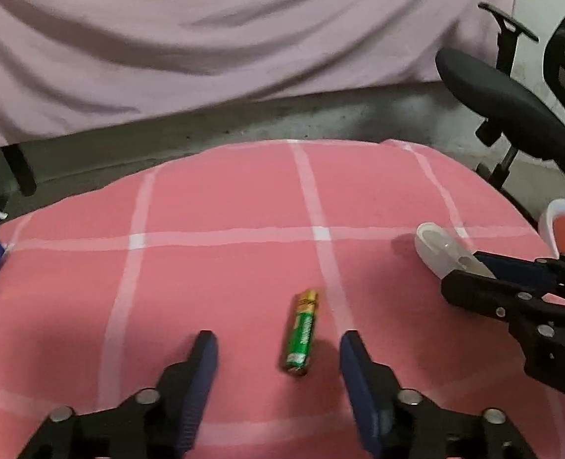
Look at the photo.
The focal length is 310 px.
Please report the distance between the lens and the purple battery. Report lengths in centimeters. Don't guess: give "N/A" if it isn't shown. N/A
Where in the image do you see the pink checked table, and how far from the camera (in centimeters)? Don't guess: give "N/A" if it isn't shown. (x=225, y=205), 18.0 cm
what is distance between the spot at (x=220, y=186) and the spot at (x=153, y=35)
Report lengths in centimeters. 72.5 cm
